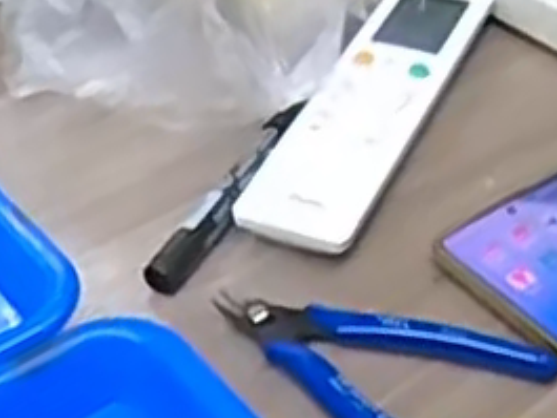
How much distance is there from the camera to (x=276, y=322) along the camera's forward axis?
1.496ft

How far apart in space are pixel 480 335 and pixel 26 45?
22.7 centimetres

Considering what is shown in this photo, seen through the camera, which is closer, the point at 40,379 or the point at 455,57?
the point at 40,379

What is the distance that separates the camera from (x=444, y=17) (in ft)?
1.943

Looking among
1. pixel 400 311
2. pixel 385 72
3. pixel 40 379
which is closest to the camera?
pixel 40 379

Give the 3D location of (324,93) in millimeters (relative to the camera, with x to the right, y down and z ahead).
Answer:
(20, -50, 543)

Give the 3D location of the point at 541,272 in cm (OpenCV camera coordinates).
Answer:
(9.9, 2.4, 46.6)

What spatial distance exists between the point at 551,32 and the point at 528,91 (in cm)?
3.1

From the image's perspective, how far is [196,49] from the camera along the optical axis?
0.497 meters

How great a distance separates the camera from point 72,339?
1.379 ft

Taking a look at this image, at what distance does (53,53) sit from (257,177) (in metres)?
0.101

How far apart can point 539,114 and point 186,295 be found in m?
0.188

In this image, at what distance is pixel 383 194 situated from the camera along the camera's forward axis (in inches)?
19.84

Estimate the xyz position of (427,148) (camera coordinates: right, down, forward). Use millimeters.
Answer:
(64, -26, 536)

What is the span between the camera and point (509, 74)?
0.581 meters

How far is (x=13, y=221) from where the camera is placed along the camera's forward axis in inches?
18.59

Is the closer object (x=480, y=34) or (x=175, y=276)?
(x=175, y=276)

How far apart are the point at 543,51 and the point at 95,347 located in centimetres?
27.8

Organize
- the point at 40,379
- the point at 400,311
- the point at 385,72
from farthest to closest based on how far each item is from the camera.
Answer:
1. the point at 385,72
2. the point at 400,311
3. the point at 40,379

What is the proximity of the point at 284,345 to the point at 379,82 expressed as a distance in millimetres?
149

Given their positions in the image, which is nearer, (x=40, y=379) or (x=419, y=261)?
(x=40, y=379)

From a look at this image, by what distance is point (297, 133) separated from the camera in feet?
1.698

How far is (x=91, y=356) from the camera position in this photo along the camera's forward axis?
0.418 meters
